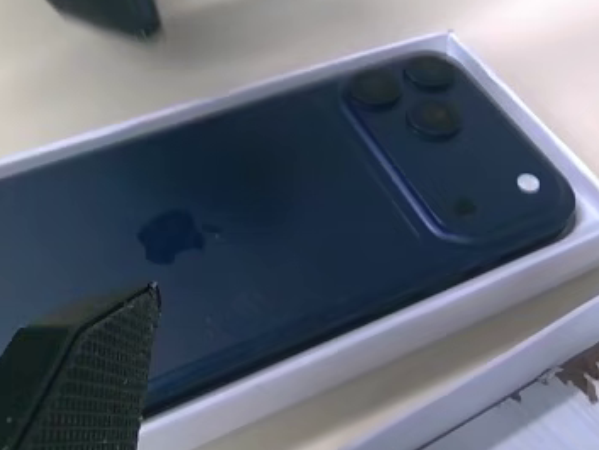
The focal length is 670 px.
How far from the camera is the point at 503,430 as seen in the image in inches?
6.64

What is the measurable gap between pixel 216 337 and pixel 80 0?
89 millimetres

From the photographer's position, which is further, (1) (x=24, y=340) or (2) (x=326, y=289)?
(2) (x=326, y=289)

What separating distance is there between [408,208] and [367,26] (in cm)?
11.5

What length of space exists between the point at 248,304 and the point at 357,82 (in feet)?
0.284

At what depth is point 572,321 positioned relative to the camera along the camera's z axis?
165mm

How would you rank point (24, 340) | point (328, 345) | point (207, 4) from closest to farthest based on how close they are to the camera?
point (24, 340), point (328, 345), point (207, 4)

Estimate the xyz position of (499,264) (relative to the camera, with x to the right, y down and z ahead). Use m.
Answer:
(0.055, 0.011, 0.180)

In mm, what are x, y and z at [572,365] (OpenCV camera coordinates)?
(75, 39, 178)

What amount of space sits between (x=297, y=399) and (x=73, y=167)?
0.092 meters

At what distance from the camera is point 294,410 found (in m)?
0.173

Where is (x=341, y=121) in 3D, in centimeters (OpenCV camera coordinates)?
(1.3, -3.2, 20.7)

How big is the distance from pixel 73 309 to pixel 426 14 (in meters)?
0.231

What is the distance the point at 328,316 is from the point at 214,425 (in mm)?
39

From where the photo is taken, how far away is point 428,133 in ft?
0.657

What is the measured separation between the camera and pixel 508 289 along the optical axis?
0.184 metres

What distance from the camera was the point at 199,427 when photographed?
0.525 ft

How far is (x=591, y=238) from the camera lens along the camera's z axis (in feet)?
0.611

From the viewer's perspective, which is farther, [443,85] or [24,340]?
[443,85]

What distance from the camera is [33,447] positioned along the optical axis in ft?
0.204

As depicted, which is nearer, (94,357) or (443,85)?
(94,357)

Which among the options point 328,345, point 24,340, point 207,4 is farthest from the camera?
point 207,4

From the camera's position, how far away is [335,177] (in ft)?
0.631
